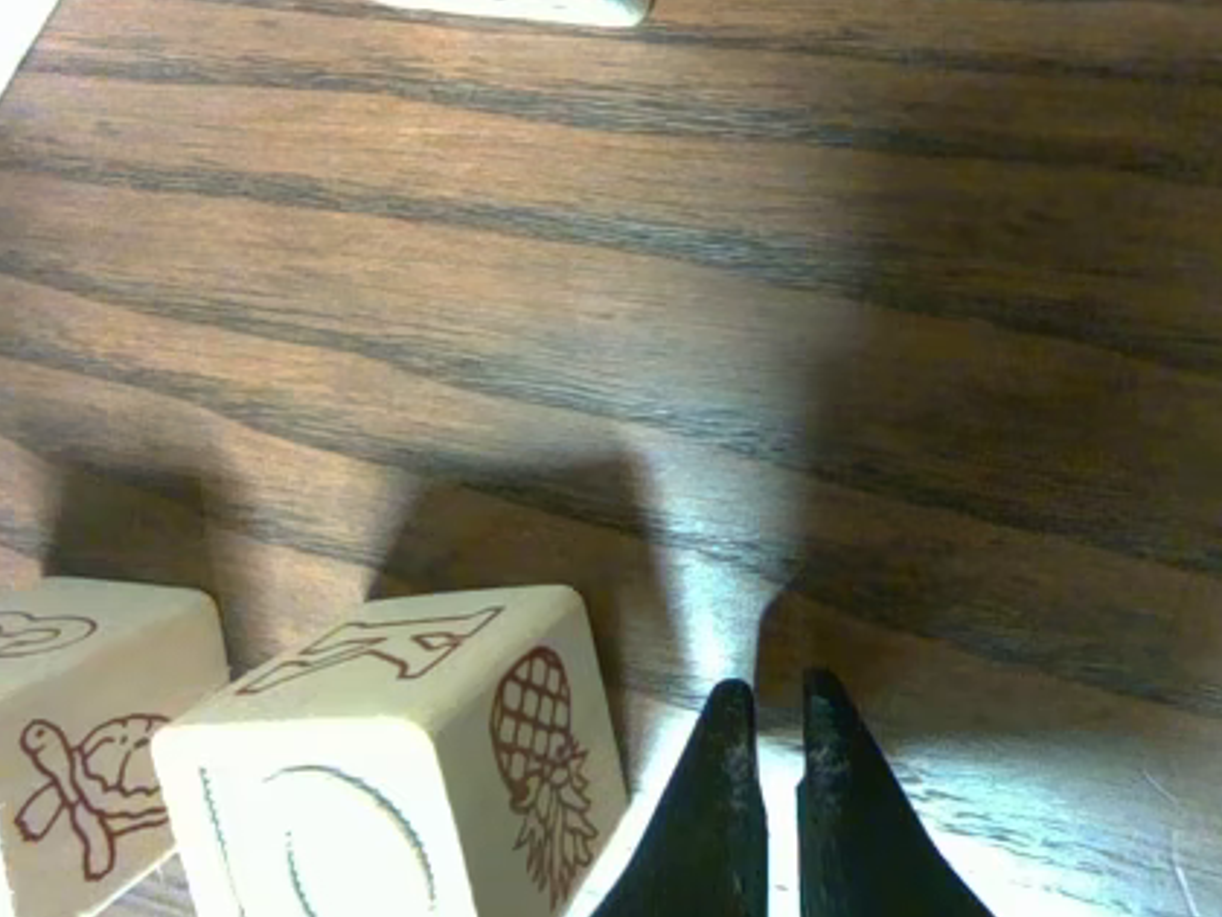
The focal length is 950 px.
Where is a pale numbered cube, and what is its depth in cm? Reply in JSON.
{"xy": [394, 778], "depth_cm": 7.7}
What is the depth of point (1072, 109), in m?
0.083
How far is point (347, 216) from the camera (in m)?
0.103
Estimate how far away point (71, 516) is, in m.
0.121
